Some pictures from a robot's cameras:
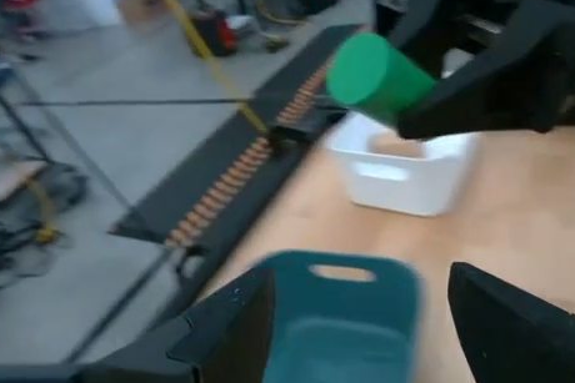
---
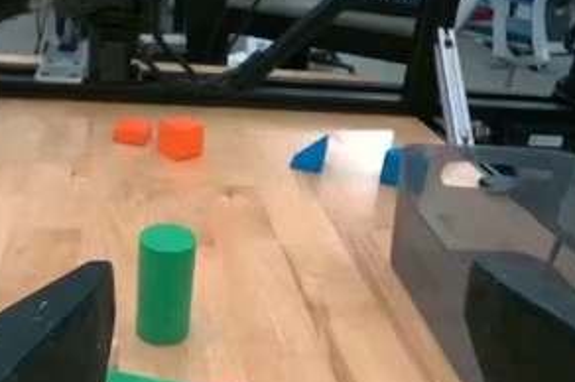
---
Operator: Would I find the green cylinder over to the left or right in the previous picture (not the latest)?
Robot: right
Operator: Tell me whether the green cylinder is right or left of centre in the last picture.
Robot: left
